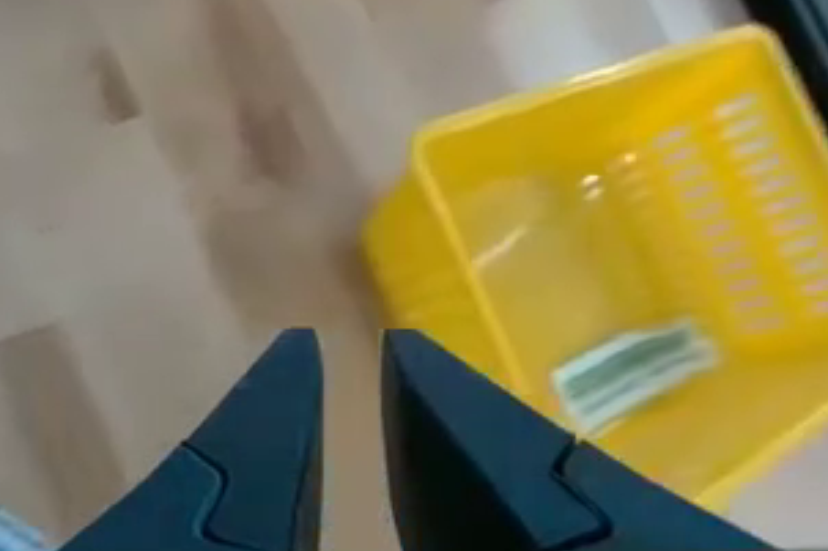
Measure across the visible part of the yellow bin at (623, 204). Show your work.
True span ≈ 11.4 cm
Edges: (539, 90), (739, 490)
Span in the image = √((739 − 539)² + (490 − 90)²) = 447 px
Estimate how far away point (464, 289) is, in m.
0.211
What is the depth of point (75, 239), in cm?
23.2
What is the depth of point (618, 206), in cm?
31.2
